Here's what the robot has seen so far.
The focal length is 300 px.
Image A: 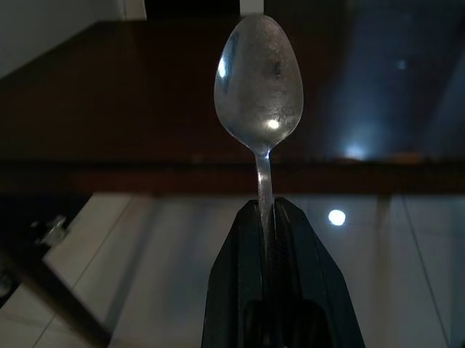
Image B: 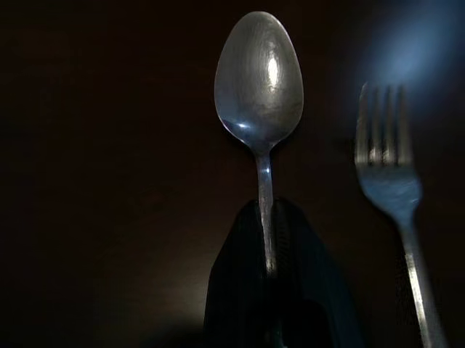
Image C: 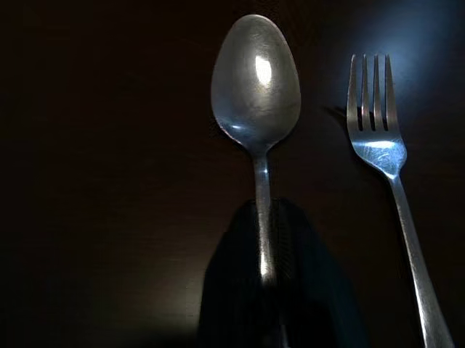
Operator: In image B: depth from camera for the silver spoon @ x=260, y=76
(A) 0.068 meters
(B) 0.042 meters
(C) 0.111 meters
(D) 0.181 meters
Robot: (C) 0.111 meters
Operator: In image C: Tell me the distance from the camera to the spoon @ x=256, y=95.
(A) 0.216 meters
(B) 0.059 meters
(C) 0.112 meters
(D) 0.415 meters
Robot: (C) 0.112 meters
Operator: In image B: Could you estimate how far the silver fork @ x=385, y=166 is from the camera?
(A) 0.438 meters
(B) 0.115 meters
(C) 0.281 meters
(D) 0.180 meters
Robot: (B) 0.115 meters
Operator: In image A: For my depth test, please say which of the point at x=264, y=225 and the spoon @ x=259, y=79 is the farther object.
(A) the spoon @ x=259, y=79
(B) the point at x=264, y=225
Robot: (A) the spoon @ x=259, y=79
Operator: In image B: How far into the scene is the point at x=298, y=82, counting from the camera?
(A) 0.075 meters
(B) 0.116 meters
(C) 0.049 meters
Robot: (B) 0.116 meters
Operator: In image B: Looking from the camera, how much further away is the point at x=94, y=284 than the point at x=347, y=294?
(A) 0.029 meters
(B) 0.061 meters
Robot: (A) 0.029 meters
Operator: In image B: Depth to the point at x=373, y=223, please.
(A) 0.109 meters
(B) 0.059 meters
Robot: (A) 0.109 meters
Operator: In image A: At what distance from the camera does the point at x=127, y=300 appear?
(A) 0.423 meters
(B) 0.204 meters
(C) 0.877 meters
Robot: (C) 0.877 meters
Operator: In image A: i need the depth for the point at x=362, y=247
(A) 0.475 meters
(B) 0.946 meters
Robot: (B) 0.946 meters
